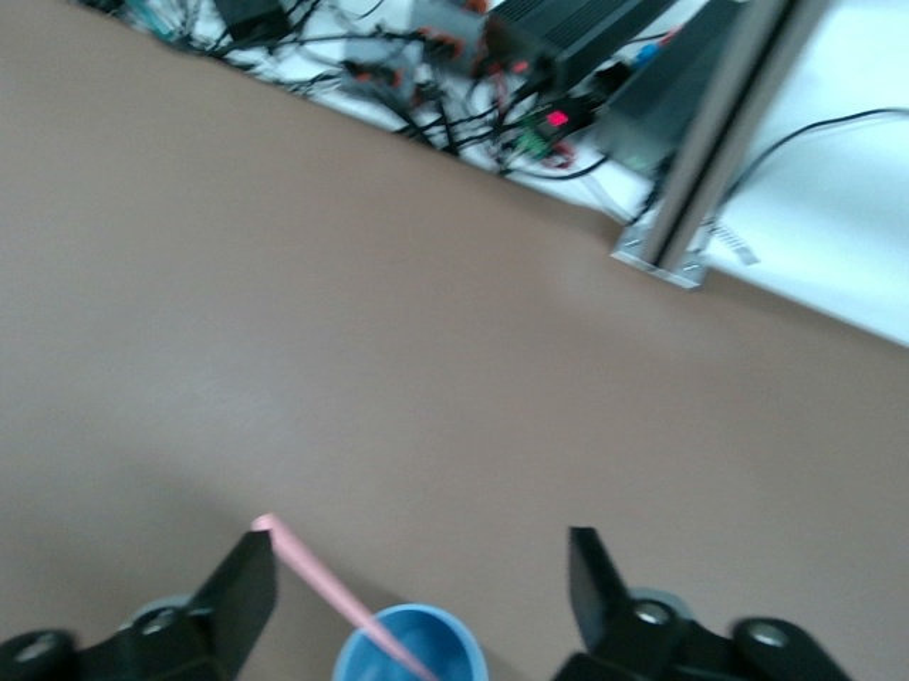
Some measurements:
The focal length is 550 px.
In this image, the cup seen at (412, 646) sits on the gripper's left.
Along the gripper's pointing direction, the cup seen at (412, 646) lies ahead of the fingertips by 0.168 m.
The tool-frame vertical offset from the gripper line to the cup seen at (412, 646) comes out to 0.155 m down.
